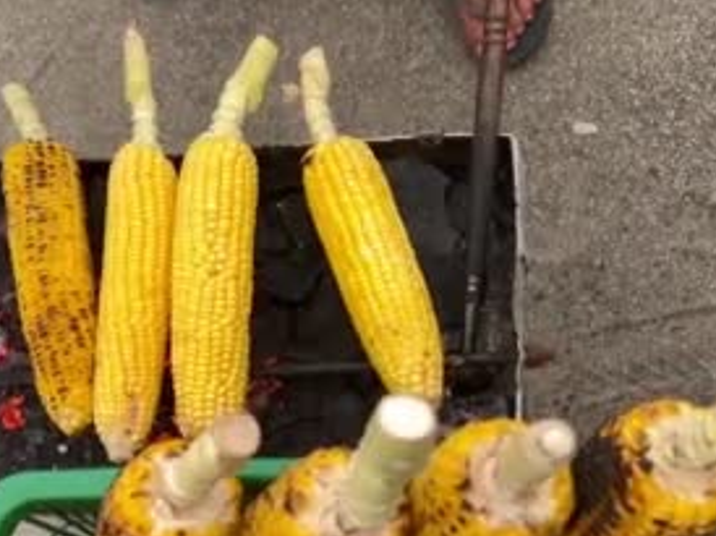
Estimate the camera's range to the yellow corn cob at column 134, row 273. Report lengths in centimetres. A rough figure will do.
Answer:
114 cm.
Would you say the point at column 312, row 32 is behind the point at column 231, row 281, depth-wise, from the camera's view? Reply YES or NO.
Answer:
YES.
Give me the direct distance from the point at column 270, row 349 to the yellow corn cob at column 134, row 273. Report lengths in centimetres. A rough figure will do.
Answer:
15 cm.
What's the z-distance of the point at column 270, row 349 from the camera? Report lengths in centimetres. A rough figure will do.
Answer:
126 cm.
